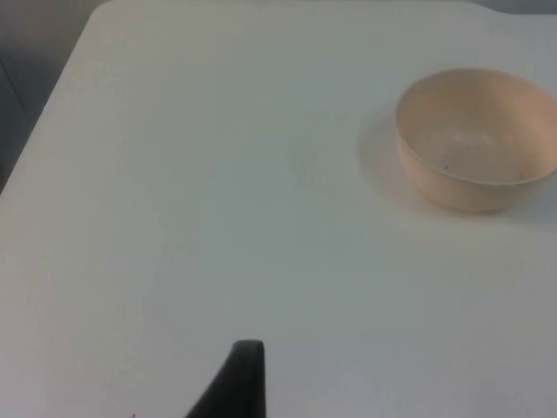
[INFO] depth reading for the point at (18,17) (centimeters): 80.1
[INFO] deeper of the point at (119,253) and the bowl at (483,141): bowl at (483,141)
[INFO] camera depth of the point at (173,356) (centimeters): 41.4
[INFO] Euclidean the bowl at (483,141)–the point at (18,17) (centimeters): 64.5
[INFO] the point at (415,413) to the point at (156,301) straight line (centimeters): 21.0
